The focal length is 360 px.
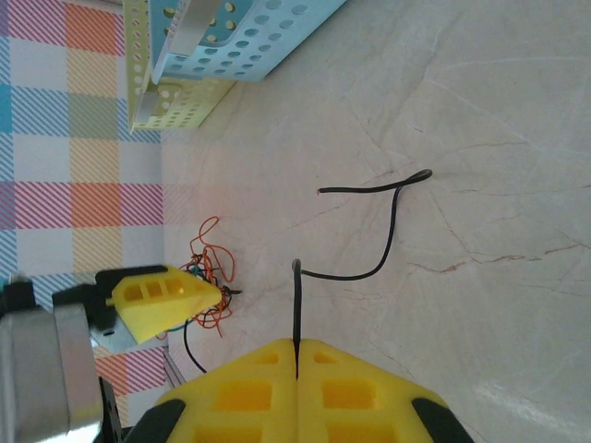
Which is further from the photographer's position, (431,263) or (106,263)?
(106,263)

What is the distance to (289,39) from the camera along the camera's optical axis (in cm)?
22.3

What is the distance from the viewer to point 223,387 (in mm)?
71

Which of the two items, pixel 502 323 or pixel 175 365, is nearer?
pixel 502 323

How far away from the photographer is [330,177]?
0.219 meters

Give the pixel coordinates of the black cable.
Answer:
(392, 226)

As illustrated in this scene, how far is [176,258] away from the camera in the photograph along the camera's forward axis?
619 mm

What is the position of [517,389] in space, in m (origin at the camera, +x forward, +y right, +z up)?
(0.125, 0.079, -0.058)

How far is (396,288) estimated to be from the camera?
17.4 cm

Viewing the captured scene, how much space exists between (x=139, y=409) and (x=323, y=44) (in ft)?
2.629

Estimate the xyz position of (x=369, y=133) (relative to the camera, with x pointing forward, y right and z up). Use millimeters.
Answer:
(187, 41, 46)

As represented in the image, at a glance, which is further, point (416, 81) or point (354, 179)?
point (354, 179)

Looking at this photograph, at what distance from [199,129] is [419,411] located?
45.3cm

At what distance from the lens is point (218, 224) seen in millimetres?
411

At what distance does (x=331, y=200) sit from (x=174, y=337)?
0.552 metres

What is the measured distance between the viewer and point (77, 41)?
70.4 centimetres

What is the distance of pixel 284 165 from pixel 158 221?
578mm

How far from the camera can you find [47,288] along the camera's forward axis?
0.673m
